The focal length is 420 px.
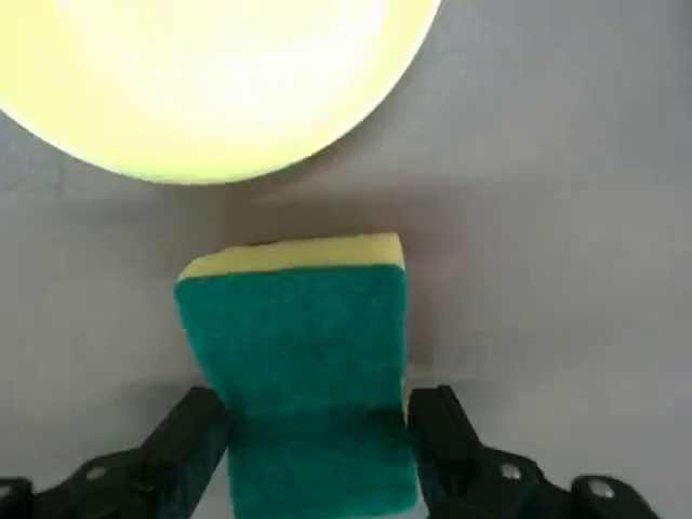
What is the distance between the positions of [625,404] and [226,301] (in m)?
0.17

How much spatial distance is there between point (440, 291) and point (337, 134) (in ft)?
0.26

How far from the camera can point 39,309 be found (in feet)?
0.50

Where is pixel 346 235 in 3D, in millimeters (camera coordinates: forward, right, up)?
(148, -1, 10)

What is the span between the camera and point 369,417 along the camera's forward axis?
0.13 meters

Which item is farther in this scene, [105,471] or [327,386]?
[327,386]

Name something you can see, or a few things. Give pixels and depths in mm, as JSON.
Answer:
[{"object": "sponge", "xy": [297, 346], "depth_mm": 119}]

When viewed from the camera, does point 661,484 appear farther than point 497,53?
Yes

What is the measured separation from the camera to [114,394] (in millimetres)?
162

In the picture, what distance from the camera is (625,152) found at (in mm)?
143

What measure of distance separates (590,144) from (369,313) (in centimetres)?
9.8

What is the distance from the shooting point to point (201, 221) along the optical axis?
0.474 ft

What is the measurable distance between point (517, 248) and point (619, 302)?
4.7 centimetres

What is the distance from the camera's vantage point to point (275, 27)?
0.408 feet

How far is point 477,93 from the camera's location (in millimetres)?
136

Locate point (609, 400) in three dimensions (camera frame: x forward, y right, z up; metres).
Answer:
(0.170, 0.107, -0.056)

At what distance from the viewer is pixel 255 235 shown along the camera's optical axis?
0.15 meters

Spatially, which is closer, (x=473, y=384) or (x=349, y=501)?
(x=349, y=501)
